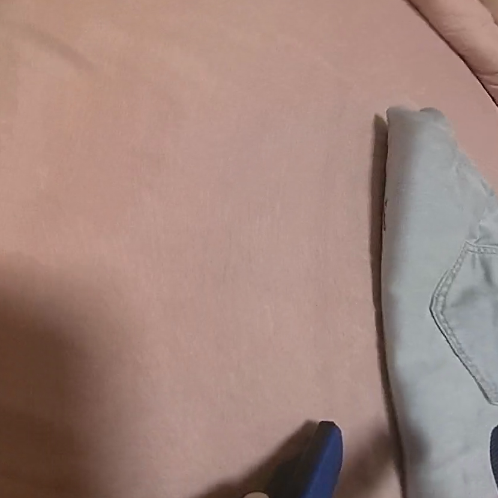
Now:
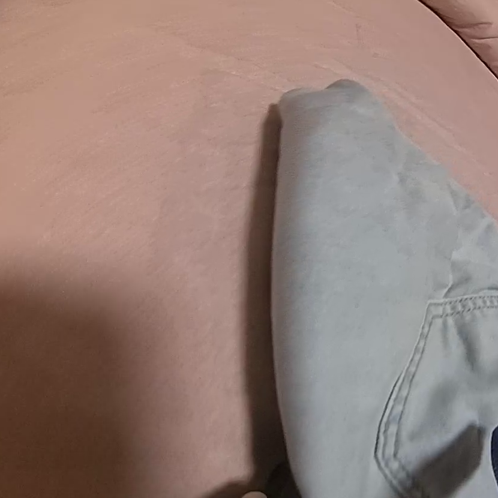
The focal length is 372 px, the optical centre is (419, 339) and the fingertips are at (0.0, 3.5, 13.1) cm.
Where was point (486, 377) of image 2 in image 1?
[496, 288]
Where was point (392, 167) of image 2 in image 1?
[453, 162]
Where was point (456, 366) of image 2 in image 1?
[480, 279]
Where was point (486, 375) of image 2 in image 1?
[496, 288]
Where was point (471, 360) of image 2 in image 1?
[488, 278]
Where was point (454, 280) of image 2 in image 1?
[480, 235]
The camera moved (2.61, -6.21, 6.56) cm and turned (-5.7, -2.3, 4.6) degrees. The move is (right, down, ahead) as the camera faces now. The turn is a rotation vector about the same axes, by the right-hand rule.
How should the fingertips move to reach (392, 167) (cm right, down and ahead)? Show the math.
Match in image 1: (453, 162)
Lens distortion: significant, but it mostly cancels in the depth
With the camera's turn undone = (453, 162) rotated by (5.7, 2.3, -4.6) degrees = (454, 110)
Shift in x = 454 - 392 = 62 px
Pixels from centre = 454 - 419 = 35 px
Depth = (focal length × move right - pixels from centre × move ahead) / shift = (372 × 2.61 - 35 × 6.56) / 62 = (970.92 - 229.6) / 62 = 741.32 / 62 = 12.0 cm
Right of the camera ≈ -0.9 cm
Down from the camera ≈ -6.0 cm
From the fingertips = (right, down, depth) - fingertips = (-0.9, -6.0, 12.0) - (0.0, 3.5, 13.1) = (-0.9, -9.5, -1.1) cm
Between the fingers? no
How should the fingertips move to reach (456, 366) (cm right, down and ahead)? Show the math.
Match in image 1: (480, 279)
Lens distortion: small
With the camera's turn undone = (480, 279) rotated by (5.7, 2.3, -4.6) degrees = (490, 234)
Shift in y = 234 - 366 = -132 px
Pixels from centre = 234 - 339 = -105 px
Depth = (focal length × move down - pixels from centre × move ahead) / shift = (372 × (-6.21) - (-105) × 6.56) / (-132) = (-2310.12 - (-688.8)) / (-132) = -1621.32 / (-132) = 12.3 cm
Right of the camera = (x - centre x) × depth / focal length = (456 - 419) × 12.3 / 372 = 1.2 cm
Down from the camera = (y - centre y) × depth / focal length = (366 - 339) × 12.3 / 372 = 0.9 cm
From the fingertips = (right, down, depth) - fingertips = (1.2, 0.9, 12.3) - (0.0, 3.5, 13.1) = (1.2, -2.6, -0.8) cm
Between the fingers? no
